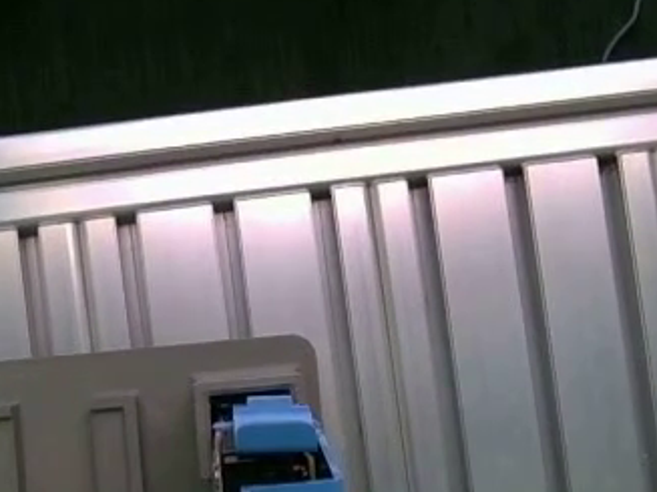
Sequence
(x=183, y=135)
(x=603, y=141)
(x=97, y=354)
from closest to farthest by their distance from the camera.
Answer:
(x=97, y=354) < (x=183, y=135) < (x=603, y=141)

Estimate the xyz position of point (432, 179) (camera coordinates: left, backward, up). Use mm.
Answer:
(-42, -335, 26)

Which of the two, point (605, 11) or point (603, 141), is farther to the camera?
point (605, 11)

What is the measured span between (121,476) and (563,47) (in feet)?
3.673

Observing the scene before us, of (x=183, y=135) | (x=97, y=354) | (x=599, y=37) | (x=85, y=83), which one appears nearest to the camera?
(x=97, y=354)

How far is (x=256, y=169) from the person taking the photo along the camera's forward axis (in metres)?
0.327

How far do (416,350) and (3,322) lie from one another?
0.547 ft

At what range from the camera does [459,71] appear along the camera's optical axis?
4.015 ft

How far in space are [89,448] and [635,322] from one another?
227 millimetres

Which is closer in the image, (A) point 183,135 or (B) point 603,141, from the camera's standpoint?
(A) point 183,135

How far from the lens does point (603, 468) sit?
32.6cm

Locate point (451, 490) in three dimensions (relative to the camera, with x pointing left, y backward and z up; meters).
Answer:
(-0.049, -0.318, -0.099)

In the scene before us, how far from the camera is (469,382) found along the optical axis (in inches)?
12.77

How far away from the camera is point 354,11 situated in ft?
3.980

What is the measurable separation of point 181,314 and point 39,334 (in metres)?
0.058

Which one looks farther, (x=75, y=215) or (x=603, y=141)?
(x=603, y=141)

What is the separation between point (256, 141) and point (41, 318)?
112 millimetres

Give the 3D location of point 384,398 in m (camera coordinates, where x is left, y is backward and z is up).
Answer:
(-0.022, -0.320, -0.062)

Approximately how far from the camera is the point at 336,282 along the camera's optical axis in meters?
0.327

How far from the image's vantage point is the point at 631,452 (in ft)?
1.078

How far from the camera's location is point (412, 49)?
47.94 inches

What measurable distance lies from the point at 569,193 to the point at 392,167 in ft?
0.242

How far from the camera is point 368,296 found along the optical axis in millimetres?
325
